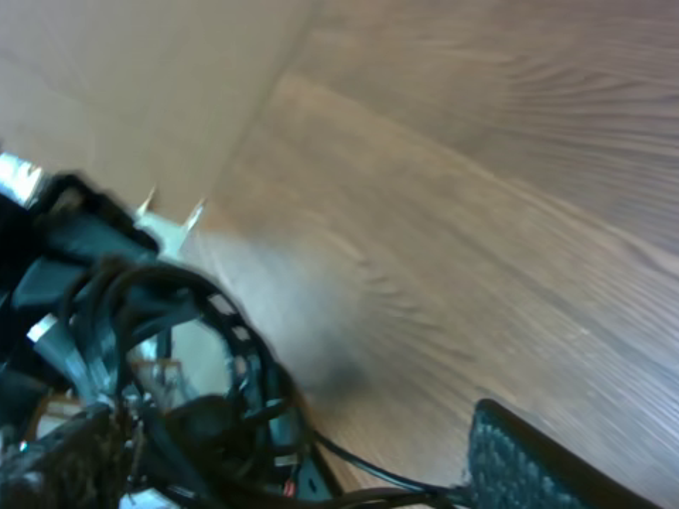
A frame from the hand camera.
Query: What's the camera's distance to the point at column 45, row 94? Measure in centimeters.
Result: Estimated at 70.0 centimeters.
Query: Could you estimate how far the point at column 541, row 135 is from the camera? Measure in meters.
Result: The point at column 541, row 135 sits about 0.468 meters away.
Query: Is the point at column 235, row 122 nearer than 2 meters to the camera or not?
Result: yes
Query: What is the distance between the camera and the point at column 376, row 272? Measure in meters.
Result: Estimated at 0.558 meters.
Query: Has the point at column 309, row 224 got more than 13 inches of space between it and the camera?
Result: yes
